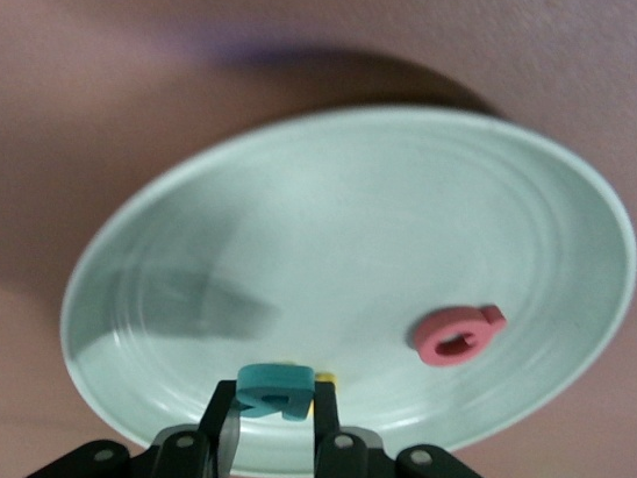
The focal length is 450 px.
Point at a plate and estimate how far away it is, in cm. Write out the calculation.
Pixel: (301, 242)
Edges: (76, 267), (633, 290)
Span in the image = sqrt((633 - 76)^2 + (290 - 267)^2) = 557 px
Real span: about 17.8 cm
Depth = focal length * real span / span in the image = 450 * 17.8 / 557 = 14.4 cm
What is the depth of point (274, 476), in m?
0.226
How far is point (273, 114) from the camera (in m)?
0.131
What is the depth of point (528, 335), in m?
0.195
